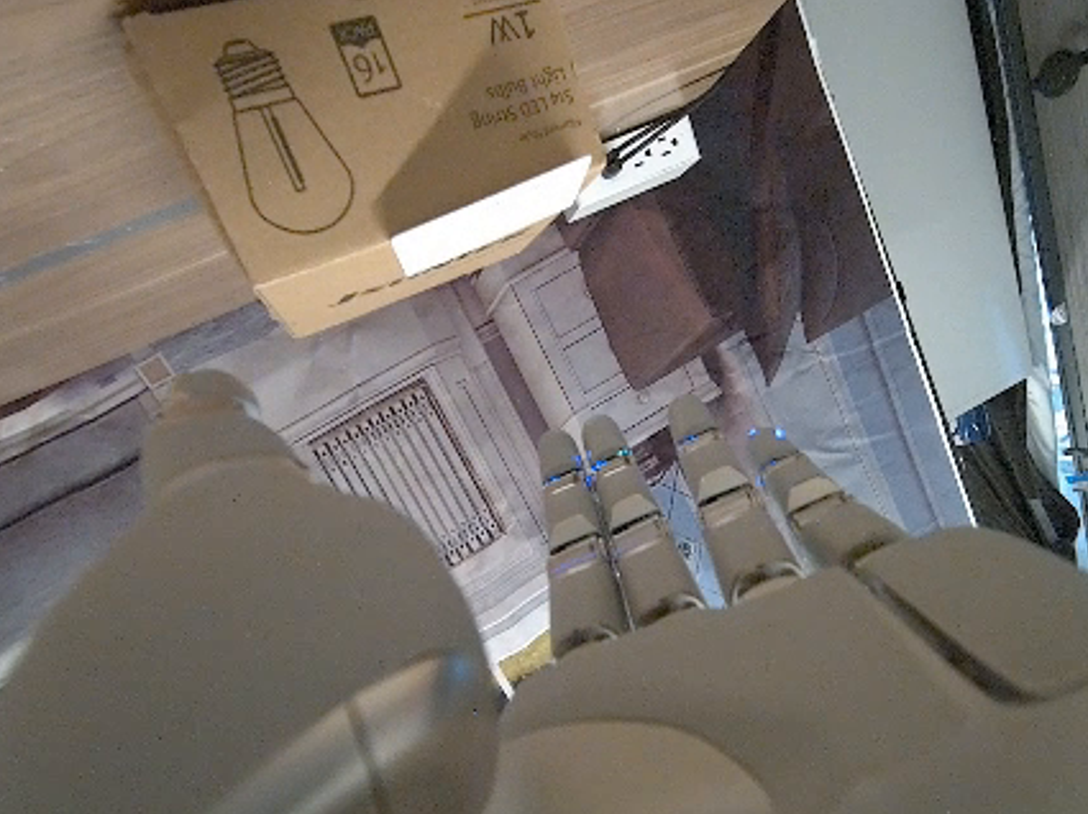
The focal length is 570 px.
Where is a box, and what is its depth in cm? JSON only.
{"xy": [377, 108], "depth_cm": 21.4}
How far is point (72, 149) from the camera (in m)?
0.241
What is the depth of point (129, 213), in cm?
31.0
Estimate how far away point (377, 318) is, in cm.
61.0
